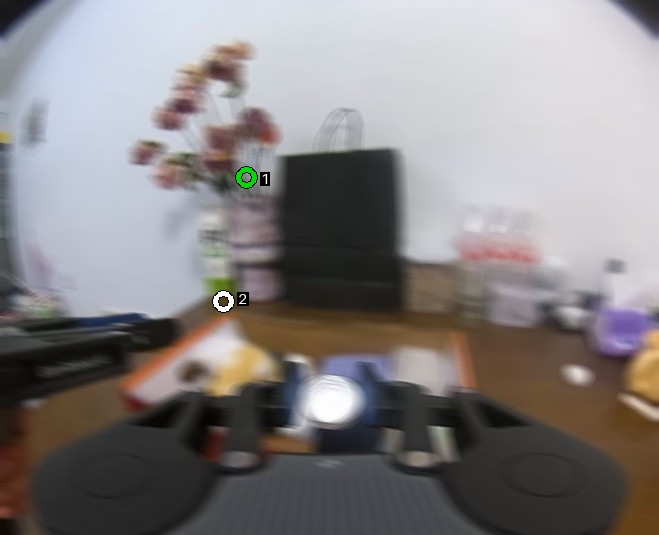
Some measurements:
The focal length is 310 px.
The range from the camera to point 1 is 25 inches.
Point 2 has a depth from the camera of 28 inches.
